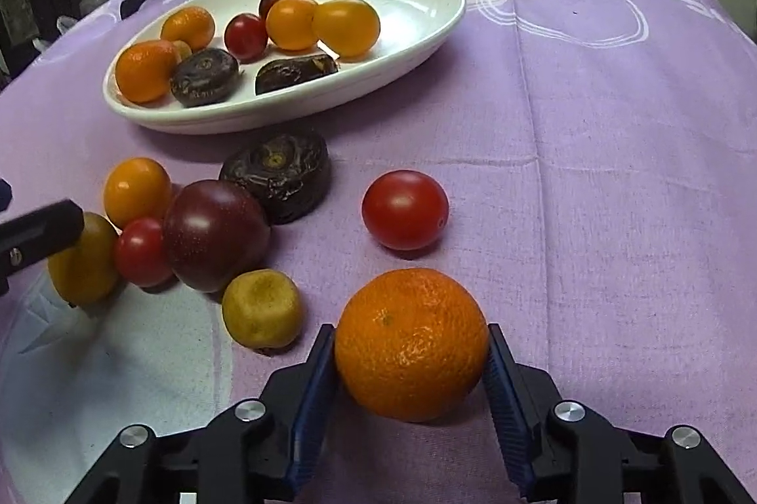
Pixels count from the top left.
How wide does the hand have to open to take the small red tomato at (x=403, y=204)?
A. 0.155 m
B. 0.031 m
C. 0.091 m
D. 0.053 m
B

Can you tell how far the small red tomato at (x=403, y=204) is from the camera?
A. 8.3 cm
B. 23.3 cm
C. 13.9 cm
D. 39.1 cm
C

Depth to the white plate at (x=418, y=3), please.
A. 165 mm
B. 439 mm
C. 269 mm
C

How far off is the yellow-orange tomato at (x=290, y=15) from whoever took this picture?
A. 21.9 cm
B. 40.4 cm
A

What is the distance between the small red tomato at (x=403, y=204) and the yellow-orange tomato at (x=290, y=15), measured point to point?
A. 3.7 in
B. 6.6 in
B

